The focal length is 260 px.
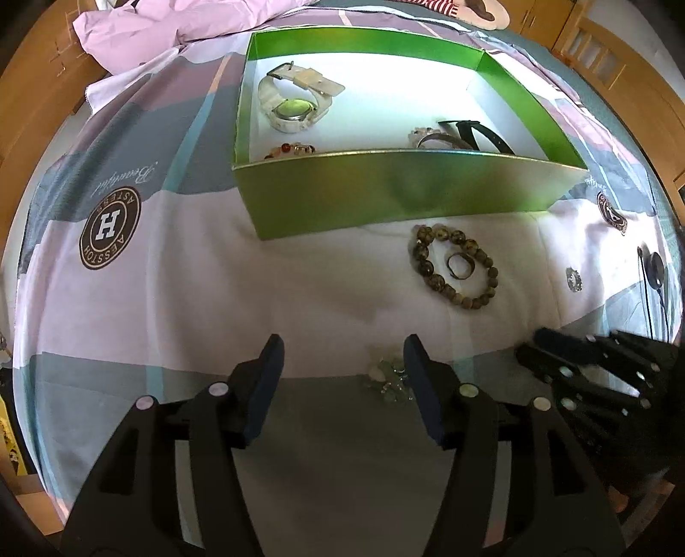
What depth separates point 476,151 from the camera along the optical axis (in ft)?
0.39

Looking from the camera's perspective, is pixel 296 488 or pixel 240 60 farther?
pixel 240 60

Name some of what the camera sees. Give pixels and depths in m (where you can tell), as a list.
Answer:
- bead bracelet (456,264)
- bedspread badge (111,229)
- white watch (295,103): 0.198 m
- green box (385,193): 0.145 m

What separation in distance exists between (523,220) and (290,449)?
258 mm

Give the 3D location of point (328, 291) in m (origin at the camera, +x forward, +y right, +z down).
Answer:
(0.161, -0.008, 0.012)

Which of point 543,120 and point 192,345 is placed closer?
point 192,345

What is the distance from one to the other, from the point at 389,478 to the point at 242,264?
0.545 ft

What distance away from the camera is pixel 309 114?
0.635ft

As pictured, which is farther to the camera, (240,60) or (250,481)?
(240,60)

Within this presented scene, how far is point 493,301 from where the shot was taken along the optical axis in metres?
0.17

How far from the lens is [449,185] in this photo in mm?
147

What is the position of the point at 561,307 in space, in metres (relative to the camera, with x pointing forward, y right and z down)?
(0.172, 0.195, 0.031)

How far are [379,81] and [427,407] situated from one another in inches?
12.69

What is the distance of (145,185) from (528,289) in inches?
13.41

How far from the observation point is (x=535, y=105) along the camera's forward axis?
0.571 feet

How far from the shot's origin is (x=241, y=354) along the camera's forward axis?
0.14 m

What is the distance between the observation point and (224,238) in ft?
0.55

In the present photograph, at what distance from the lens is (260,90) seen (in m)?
0.18
